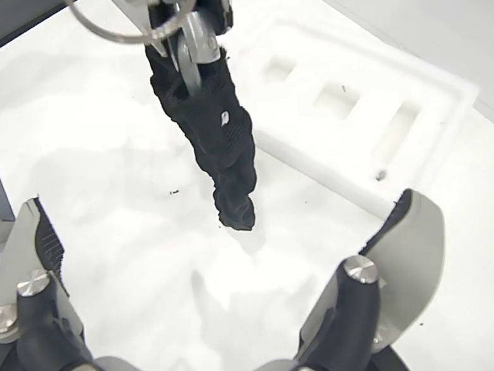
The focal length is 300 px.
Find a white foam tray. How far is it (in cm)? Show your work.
Pixel: (368, 120)
Edge pixels: (237, 52), (443, 159)
Size in pixels = √((443 - 237)² + (159 - 52)²) = 232 px
Real size ≈ 30.3 cm
Depth = focal length × real size / size in pixels = 300 × 30.3 / 232 = 39.2 cm
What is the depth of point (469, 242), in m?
0.333
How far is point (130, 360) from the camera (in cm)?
34.2
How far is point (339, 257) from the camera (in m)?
0.351
